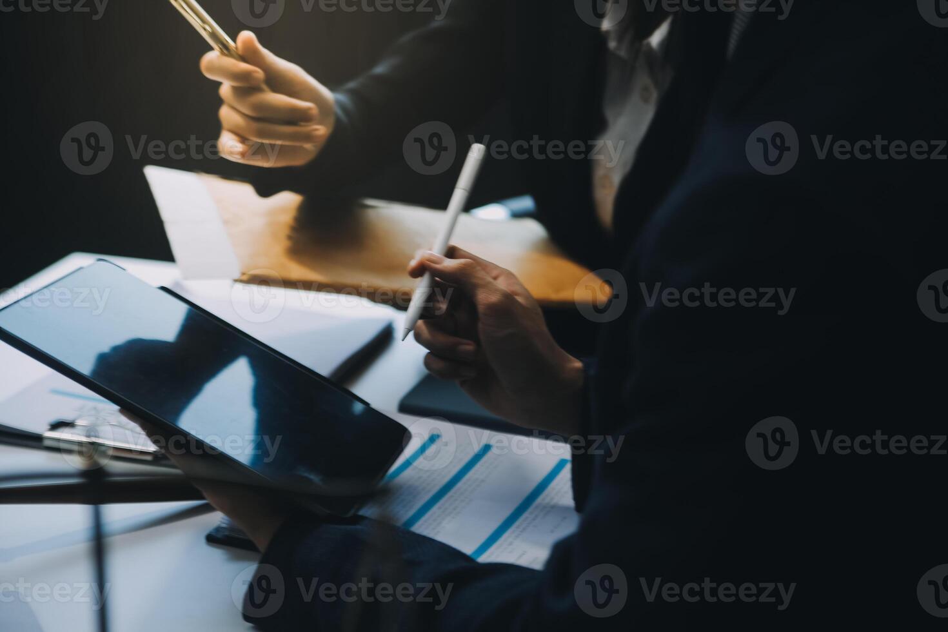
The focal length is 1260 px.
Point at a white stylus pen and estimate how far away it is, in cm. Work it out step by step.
Location: (445, 230)
Endpoints: (404, 338), (480, 145)
Span in pixels = sqrt((480 - 404)^2 + (338 - 145)^2) = 207 px
True span ≈ 15.5 cm
Distance from the camera = focal length * true span / span in pixels = 1260 * 15.5 / 207 = 94.3 cm
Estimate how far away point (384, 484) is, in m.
0.920
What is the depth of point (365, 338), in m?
1.109
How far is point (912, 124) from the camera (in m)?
0.646
